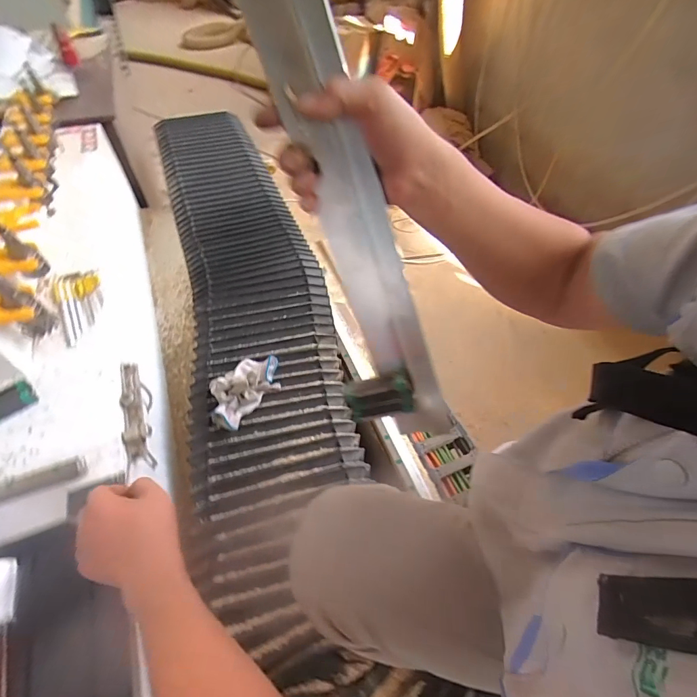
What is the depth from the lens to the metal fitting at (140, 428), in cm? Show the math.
Edge pixels: (121, 365), (130, 478)
Actual span parallel to the image plane: about 20.3 cm
Apparent span = sqrt((130 - 121)^2 + (478 - 365)^2) = 113 px
Focal length: about 380 px
Depth = focal length * actual span / apparent span = 380 * 20.3 / 113 = 68.3 cm
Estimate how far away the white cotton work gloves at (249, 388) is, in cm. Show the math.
Edge pixels: (211, 419), (276, 357)
Actual span parallel to the image plane: about 20.0 cm
Apparent span = sqrt((276 - 211)^2 + (419 - 357)^2) = 90 px
Depth = focal length * actual span / apparent span = 380 * 20.0 / 90 = 84.4 cm
